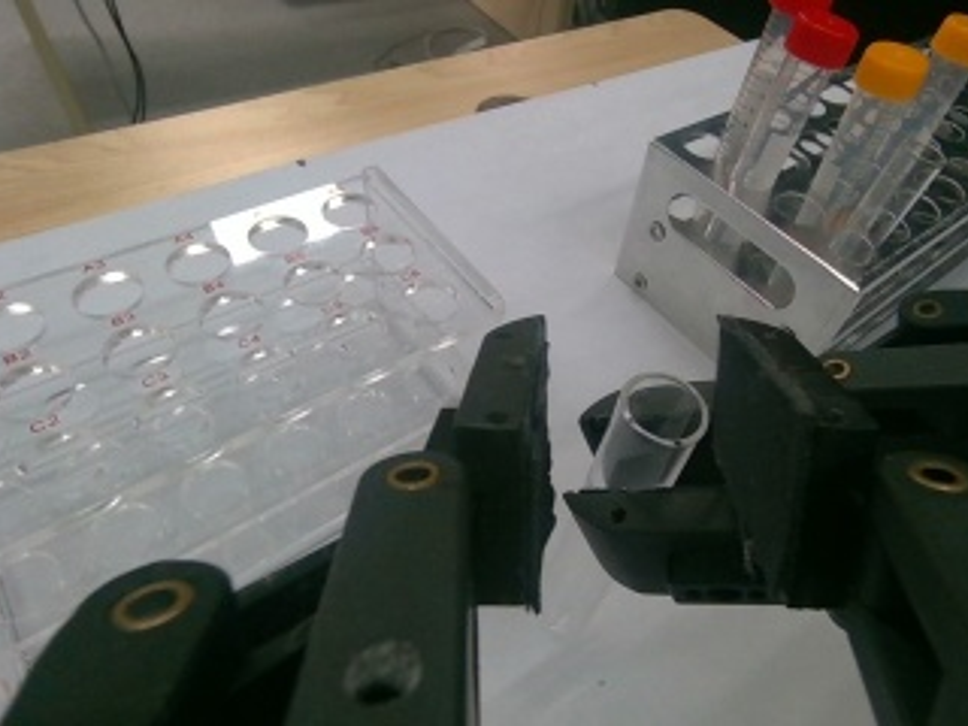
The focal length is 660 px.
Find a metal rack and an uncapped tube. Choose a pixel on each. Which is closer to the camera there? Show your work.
Metal rack: at (769, 228), depth: about 23.8 cm
Uncapped tube: at (648, 434), depth: about 12.7 cm
Comparison: 12.7 < 23.8
Closer: uncapped tube
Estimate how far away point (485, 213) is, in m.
0.34
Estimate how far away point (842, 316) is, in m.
0.23
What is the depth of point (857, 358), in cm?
13.1
